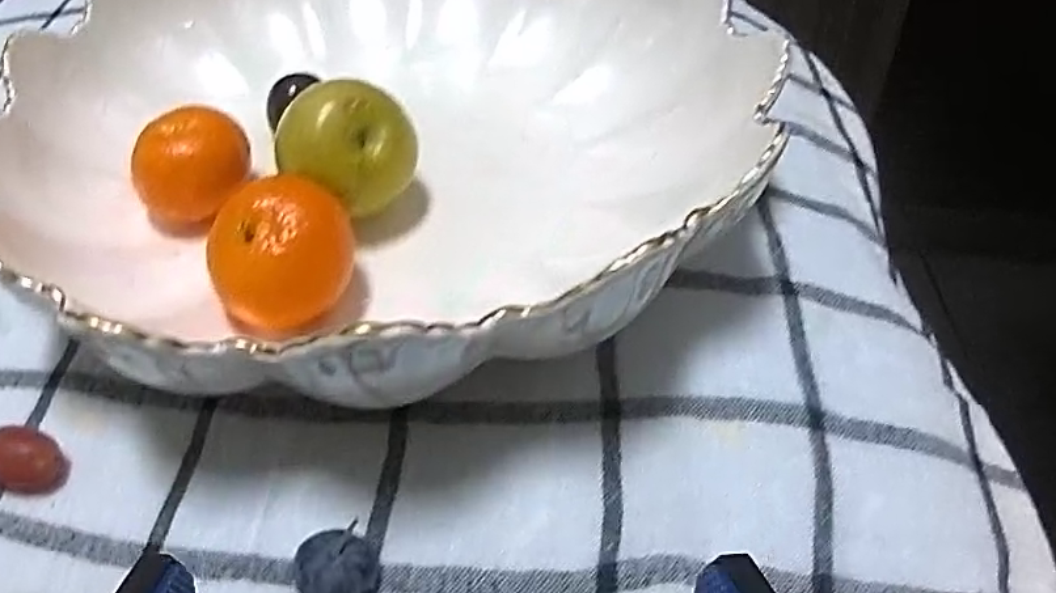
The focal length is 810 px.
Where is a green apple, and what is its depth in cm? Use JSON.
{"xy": [342, 135], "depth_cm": 24.9}
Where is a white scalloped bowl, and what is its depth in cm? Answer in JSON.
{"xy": [582, 93], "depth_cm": 31.9}
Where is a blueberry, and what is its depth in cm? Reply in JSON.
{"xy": [336, 566], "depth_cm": 18.9}
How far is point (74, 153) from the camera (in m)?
0.281
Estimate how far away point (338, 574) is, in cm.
18.8
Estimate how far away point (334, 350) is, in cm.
16.3
